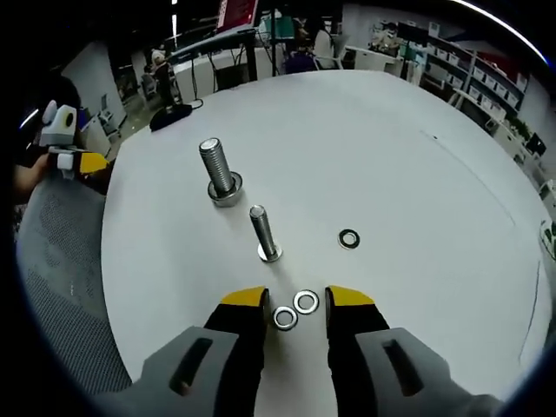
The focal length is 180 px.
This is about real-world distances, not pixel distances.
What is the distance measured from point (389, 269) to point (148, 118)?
382.0cm

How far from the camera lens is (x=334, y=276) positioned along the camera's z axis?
0.436ft

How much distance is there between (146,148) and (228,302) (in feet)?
1.147

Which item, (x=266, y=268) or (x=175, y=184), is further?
(x=175, y=184)

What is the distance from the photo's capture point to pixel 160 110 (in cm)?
30.6

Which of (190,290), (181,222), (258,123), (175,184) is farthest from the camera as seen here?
(258,123)

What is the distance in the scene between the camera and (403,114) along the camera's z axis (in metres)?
0.321

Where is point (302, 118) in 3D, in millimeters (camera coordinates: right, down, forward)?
(24, -148, 280)

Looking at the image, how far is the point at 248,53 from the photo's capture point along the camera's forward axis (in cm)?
53.2

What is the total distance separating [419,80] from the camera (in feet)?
7.595

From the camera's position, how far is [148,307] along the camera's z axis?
11.1 cm

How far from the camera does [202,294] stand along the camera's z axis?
124 millimetres

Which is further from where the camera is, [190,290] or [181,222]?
[181,222]

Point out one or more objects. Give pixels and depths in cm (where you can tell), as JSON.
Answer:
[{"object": "larger bolt", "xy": [217, 174], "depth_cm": 14.7}, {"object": "grey mesh chair", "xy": [61, 261]}, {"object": "small threaded stud", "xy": [263, 234], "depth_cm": 11.2}, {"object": "white table", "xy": [417, 191], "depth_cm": 18.2}]

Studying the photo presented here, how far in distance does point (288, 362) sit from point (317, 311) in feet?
0.148

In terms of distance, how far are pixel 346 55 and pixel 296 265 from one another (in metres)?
3.658

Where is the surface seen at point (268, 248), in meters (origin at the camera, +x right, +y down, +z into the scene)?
(-0.014, 0.029, 0.128)

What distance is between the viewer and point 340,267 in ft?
0.449
